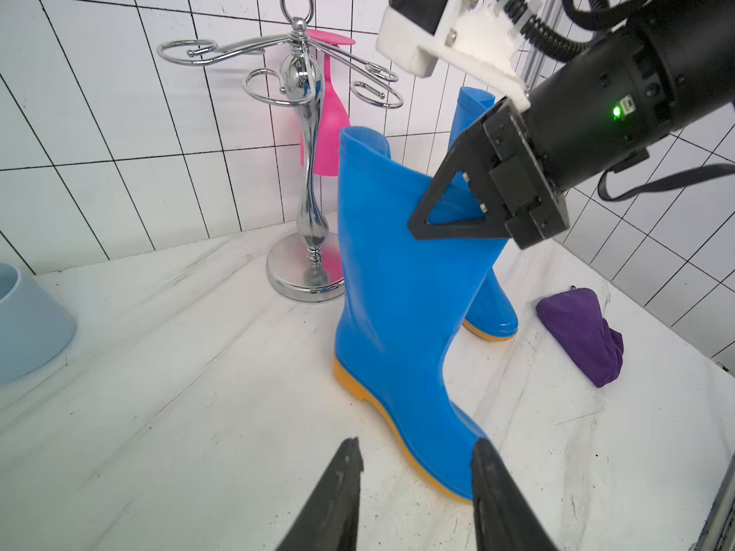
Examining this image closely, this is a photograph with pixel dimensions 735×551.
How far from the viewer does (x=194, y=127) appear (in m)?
0.462

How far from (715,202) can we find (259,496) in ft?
2.507

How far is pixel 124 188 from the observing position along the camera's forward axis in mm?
467

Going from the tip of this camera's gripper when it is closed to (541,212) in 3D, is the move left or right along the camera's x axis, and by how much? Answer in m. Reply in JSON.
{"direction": "right", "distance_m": 0.079}

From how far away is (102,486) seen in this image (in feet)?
1.028

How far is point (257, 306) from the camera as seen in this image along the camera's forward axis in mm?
466

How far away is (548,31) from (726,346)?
68.3 cm

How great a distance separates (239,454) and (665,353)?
665 millimetres

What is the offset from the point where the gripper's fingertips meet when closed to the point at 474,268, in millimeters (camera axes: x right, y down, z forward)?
(69, -55, 128)

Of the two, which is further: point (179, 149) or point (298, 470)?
point (179, 149)

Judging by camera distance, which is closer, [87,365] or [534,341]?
[87,365]

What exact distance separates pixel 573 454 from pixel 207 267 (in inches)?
22.24

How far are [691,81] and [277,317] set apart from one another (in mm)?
448

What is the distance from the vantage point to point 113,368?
389 millimetres

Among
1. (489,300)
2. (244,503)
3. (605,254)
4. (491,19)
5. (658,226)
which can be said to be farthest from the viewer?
(605,254)

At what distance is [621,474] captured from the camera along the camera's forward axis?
343mm

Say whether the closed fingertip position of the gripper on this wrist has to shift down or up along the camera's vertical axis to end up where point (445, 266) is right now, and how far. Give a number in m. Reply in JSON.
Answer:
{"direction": "up", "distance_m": 0.057}

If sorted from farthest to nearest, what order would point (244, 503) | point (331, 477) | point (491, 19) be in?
point (244, 503) → point (491, 19) → point (331, 477)

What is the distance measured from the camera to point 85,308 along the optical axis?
44.0cm

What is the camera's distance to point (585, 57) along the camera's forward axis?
0.137 metres

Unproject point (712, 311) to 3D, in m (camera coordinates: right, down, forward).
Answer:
(0.619, 0.060, 0.483)

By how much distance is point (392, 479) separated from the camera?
32.8 centimetres

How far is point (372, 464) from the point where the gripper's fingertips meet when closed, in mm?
281

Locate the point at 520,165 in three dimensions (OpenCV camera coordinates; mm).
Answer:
(78, -53, 149)

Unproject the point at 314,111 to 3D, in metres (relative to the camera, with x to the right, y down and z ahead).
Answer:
(-0.058, -0.177, 0.366)

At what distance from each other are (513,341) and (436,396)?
0.238 metres
